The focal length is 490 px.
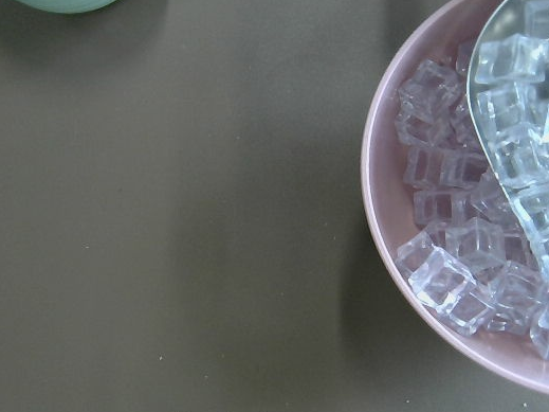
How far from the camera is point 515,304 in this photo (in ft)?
0.808

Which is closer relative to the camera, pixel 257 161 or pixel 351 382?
pixel 351 382

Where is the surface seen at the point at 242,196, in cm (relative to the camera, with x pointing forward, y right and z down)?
(32.9, -2.1, -0.6)

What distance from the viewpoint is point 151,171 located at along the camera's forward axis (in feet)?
1.104

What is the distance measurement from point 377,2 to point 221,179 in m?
0.166

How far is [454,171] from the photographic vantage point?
11.02 inches

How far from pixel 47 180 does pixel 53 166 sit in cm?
1.1

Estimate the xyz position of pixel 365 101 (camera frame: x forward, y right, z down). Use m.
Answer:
(0.336, 0.062, -0.071)

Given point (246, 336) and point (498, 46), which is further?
point (246, 336)

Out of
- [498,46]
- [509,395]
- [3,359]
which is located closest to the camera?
[498,46]

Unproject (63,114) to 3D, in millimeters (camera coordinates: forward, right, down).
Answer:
(349, -150, -65)

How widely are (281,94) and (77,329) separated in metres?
0.209

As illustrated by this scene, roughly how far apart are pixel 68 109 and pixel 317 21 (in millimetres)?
188

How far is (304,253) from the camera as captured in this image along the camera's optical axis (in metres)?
0.318

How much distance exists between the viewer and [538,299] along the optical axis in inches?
9.42

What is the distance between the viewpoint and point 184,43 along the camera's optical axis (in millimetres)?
353

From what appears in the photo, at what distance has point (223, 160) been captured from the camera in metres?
0.335

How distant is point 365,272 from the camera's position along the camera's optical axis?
1.028ft

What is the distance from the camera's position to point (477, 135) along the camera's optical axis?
25.0 cm

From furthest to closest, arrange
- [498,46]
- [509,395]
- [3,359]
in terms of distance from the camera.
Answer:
[3,359] → [509,395] → [498,46]

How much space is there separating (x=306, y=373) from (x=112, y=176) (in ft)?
0.607

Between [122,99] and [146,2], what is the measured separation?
7.6cm

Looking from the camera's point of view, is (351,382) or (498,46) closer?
(498,46)
